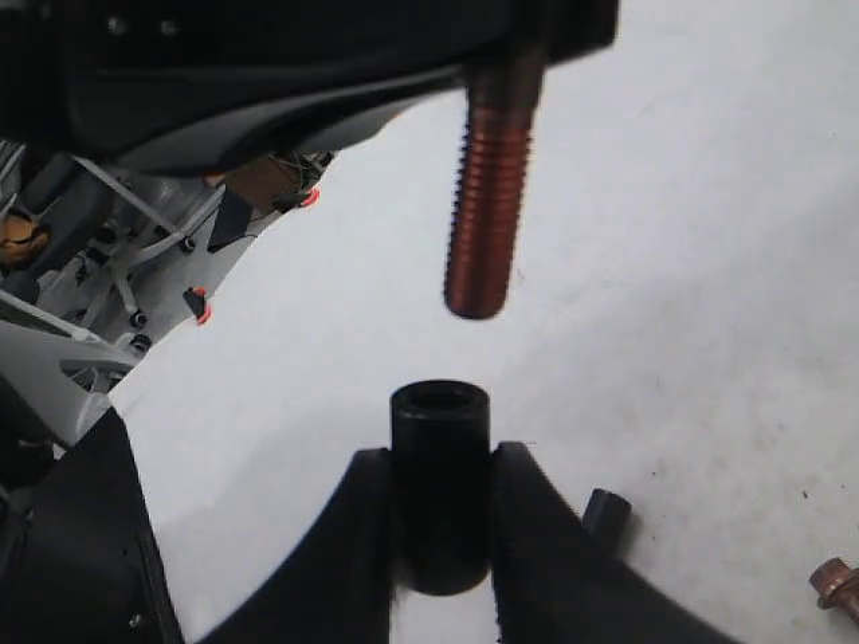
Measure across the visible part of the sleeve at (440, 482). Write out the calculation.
Actual size ~ 3.6 cm
Endpoints: (440, 380), (440, 595)
Apparent size = 595 - 380 = 215 px
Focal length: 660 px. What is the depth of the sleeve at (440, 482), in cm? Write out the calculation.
Distance = focal length * actual size / apparent size = 660 * 3.6 / 215 = 11.1 cm
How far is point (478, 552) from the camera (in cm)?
11.3
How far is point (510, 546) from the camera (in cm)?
9.2
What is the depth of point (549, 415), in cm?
33.5
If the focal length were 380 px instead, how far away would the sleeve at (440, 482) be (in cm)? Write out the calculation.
Distance = focal length * actual size / apparent size = 380 * 3.6 / 215 = 6.4 cm
